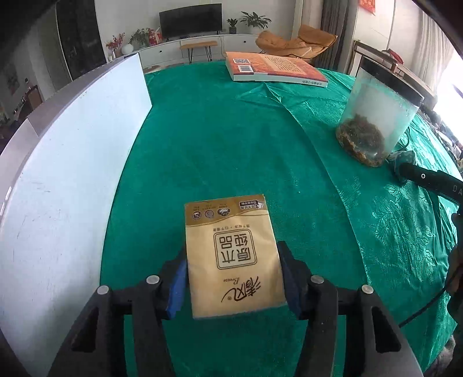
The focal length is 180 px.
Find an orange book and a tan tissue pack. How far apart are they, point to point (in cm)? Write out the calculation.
Orange book: pixel (245, 65), depth ≈ 27.5 cm
Tan tissue pack: pixel (235, 275), depth ≈ 8.9 cm
Gap in the image plane ≈ 30.0 cm
Depth gap = 27.5 - 8.9 = 18.6 cm
Total distance = √(gap in the image plane² + depth gap²) = √(30.0² + 18.6²) = 35.3 cm
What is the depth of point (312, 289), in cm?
6.9
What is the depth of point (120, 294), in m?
0.064
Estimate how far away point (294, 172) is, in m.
0.160
